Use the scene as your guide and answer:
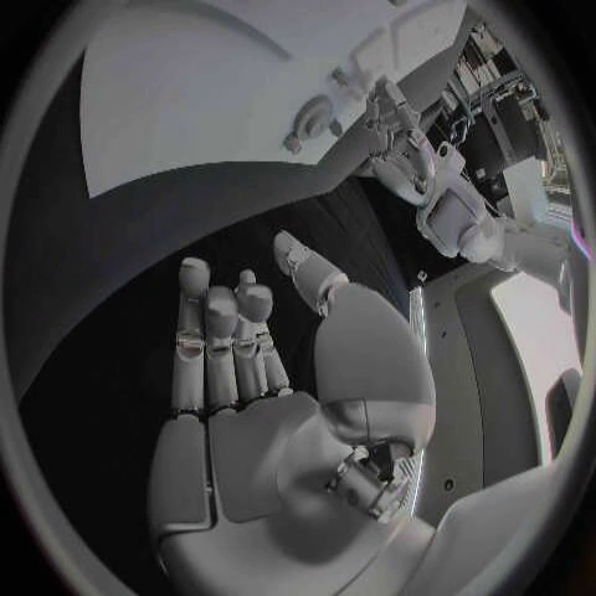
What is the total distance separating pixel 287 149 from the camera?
0.202 meters

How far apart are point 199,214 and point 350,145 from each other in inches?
16.24

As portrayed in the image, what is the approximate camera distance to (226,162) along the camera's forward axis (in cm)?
16.6

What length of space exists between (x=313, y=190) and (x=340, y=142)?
0.216 meters

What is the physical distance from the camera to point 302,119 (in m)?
0.162

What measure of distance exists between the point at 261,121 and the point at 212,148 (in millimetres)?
57

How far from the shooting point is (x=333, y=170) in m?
0.480

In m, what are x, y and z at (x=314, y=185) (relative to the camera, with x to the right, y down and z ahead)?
(0.071, -0.290, 0.496)

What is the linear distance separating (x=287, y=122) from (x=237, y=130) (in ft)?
0.232

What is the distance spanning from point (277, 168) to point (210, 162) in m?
0.150

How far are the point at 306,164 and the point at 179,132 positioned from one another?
0.948 feet

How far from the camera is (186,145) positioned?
0.344ft

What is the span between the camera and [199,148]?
0.118 m

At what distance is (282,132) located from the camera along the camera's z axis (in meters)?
0.178

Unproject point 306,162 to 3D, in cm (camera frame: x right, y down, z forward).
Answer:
(2.7, -22.1, 30.0)

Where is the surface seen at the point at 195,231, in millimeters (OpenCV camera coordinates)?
(-159, -86, 239)

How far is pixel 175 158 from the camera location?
0.105 metres

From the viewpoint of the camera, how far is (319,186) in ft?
1.808
